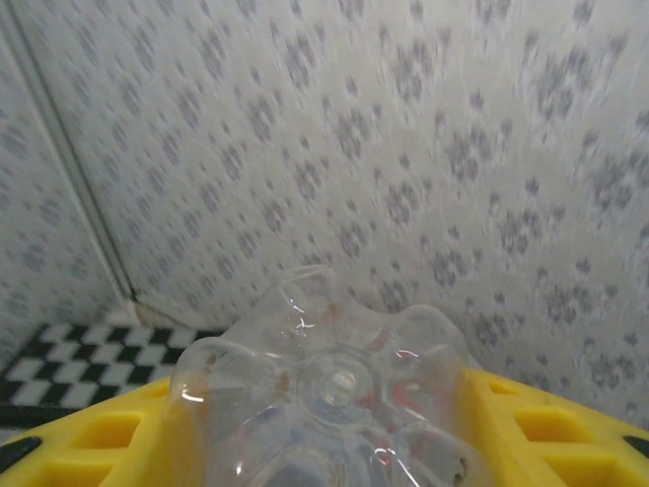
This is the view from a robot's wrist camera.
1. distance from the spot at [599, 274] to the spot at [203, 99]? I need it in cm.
46.1 centimetres or so.
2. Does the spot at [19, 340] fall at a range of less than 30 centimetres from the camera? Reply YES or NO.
NO
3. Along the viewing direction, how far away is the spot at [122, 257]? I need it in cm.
Maybe 83.1 centimetres.
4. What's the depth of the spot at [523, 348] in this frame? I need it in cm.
The camera is 42.7 centimetres from the spot at [523, 348].
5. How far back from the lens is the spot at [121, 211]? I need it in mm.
739 millimetres from the camera.
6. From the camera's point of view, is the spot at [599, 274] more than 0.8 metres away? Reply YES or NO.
NO
